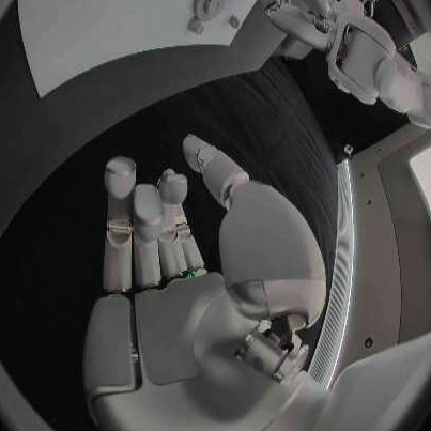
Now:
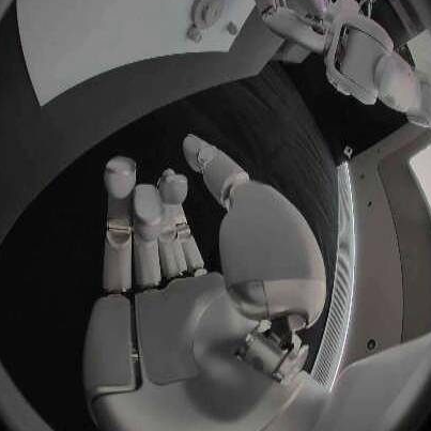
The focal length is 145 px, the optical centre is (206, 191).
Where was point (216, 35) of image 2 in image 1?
[218, 28]
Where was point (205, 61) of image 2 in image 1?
[207, 54]
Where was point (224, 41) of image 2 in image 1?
[225, 34]
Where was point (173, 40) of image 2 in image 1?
[175, 31]
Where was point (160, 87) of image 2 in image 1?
[161, 79]
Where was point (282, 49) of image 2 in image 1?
[284, 45]
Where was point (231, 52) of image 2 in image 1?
[233, 46]
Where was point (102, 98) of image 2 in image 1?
[101, 90]
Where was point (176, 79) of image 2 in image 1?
[177, 72]
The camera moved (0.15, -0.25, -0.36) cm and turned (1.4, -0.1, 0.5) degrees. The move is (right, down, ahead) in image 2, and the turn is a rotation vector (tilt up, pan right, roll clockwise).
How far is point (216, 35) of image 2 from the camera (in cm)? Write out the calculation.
In image 1: (218, 28)
Lens distortion: too large to triangulate
Depth by eye: about 23.7 cm
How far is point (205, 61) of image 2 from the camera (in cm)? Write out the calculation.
In image 1: (207, 54)
Lens distortion: too large to triangulate
Depth by eye: about 30.5 cm
